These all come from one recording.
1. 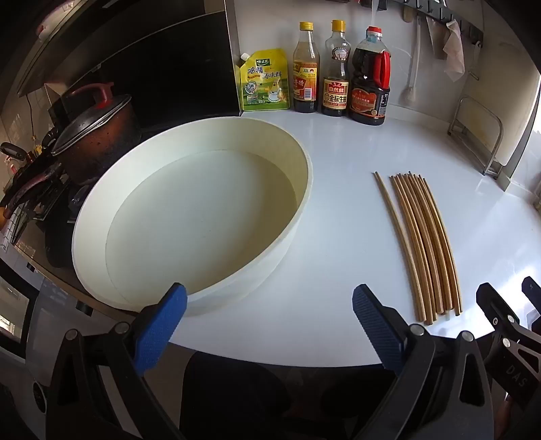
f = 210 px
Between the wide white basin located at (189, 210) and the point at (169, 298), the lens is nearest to the point at (169, 298).
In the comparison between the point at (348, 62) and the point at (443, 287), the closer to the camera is the point at (443, 287).
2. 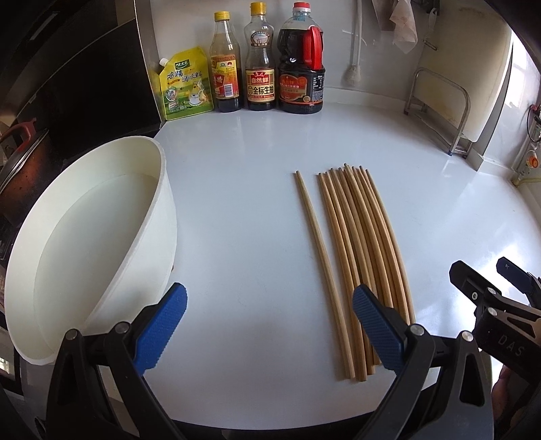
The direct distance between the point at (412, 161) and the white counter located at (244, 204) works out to 11.9 inches.
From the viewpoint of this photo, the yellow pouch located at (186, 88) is 15.1 inches away.
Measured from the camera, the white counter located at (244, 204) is 9.3 inches away.
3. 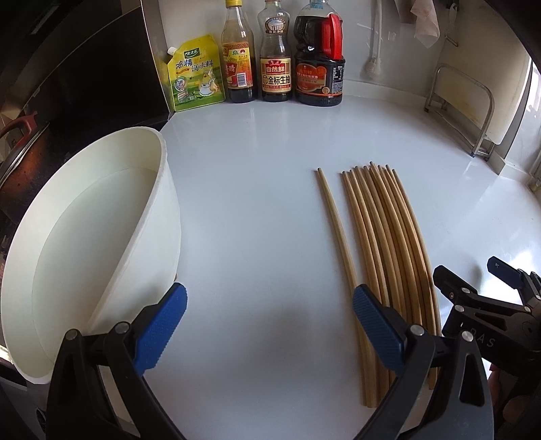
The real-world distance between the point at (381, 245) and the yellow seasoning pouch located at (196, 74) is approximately 19.0 inches.
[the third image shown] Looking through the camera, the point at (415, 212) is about 7.5 inches away.
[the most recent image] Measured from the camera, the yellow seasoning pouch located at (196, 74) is 13.8 inches away.
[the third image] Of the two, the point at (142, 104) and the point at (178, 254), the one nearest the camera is the point at (178, 254).
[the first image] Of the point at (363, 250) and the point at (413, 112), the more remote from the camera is the point at (413, 112).
